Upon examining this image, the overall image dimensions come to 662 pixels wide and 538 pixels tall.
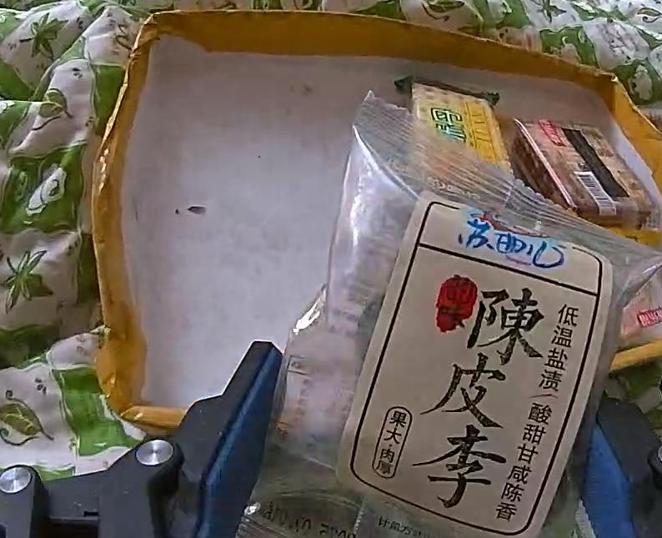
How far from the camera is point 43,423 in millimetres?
176

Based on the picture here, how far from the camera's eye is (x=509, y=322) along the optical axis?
0.088 meters

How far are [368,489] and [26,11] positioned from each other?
32.4 centimetres

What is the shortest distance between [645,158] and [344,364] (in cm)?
26.9

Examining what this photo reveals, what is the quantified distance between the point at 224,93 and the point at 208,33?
32 mm

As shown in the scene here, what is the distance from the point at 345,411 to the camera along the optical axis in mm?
98

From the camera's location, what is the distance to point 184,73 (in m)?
0.237

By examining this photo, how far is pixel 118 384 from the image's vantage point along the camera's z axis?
0.148m

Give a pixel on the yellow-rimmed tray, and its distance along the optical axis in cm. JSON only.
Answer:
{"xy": [122, 226], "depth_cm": 19.2}

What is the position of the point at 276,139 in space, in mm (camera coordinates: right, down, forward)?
(-28, -63, 246)

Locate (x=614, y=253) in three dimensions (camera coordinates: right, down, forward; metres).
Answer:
(0.065, -0.002, 0.105)

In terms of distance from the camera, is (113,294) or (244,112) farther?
(244,112)

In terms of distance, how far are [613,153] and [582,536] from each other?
212 mm

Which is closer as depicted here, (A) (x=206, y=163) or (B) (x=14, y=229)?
(B) (x=14, y=229)

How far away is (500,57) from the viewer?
0.272 metres

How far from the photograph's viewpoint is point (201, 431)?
0.090 metres

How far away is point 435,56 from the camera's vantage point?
26.8cm

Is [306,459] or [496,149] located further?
[496,149]
